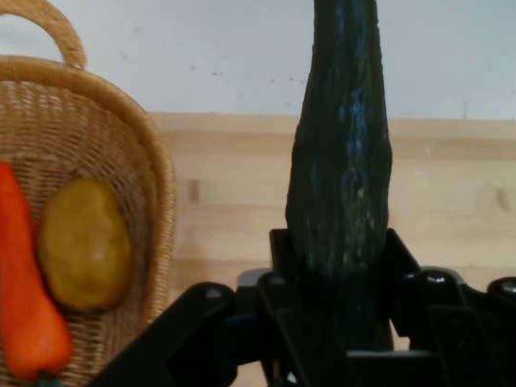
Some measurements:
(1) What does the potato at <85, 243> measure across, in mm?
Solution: 59 millimetres
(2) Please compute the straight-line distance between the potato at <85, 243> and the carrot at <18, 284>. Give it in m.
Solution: 0.050 metres
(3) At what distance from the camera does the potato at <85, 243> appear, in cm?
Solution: 36.3 centimetres
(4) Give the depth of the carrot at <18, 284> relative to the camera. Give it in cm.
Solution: 36.6 centimetres
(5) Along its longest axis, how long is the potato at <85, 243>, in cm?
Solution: 8.8 centimetres
